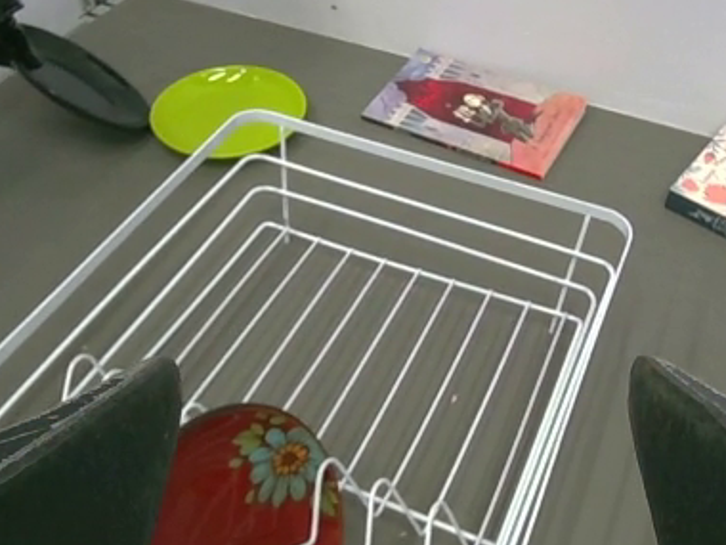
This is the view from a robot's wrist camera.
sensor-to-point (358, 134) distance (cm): 74.9
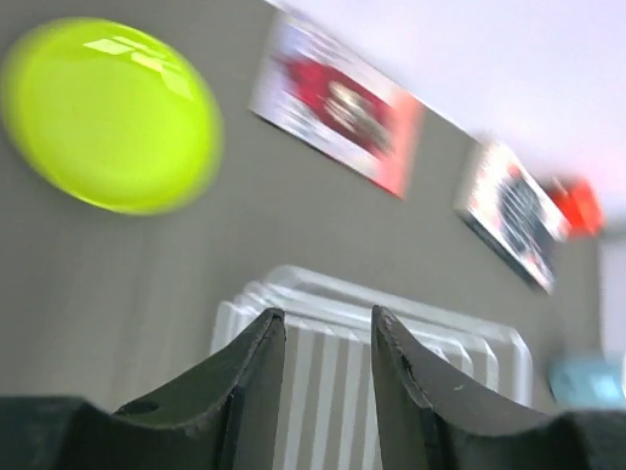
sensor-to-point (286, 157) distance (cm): 48.0
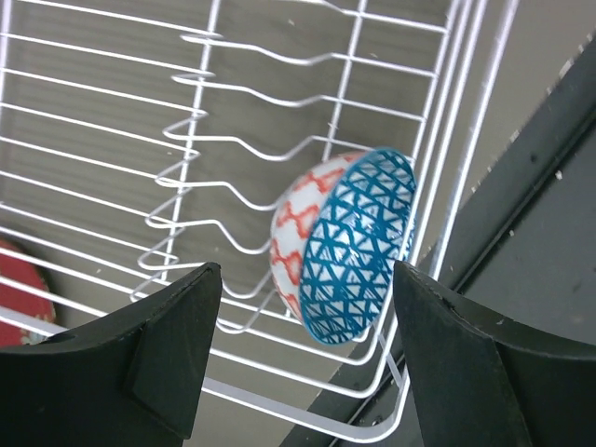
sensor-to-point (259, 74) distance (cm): 29.4
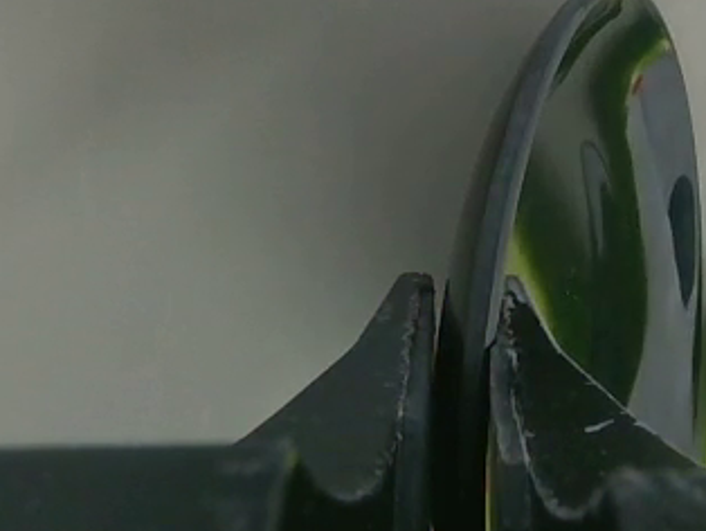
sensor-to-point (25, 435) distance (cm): 20.2
